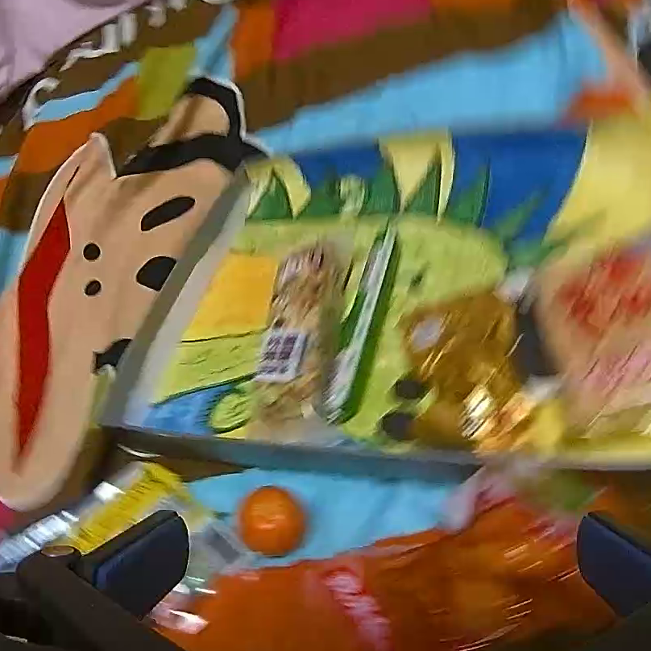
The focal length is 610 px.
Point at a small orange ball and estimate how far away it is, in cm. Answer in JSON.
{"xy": [273, 519], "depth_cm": 27.1}
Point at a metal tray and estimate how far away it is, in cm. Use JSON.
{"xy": [296, 453], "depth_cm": 28.6}
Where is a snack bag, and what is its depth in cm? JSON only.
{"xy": [376, 610], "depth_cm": 23.3}
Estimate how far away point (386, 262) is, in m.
0.36
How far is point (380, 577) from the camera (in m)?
0.24
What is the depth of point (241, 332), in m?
0.39
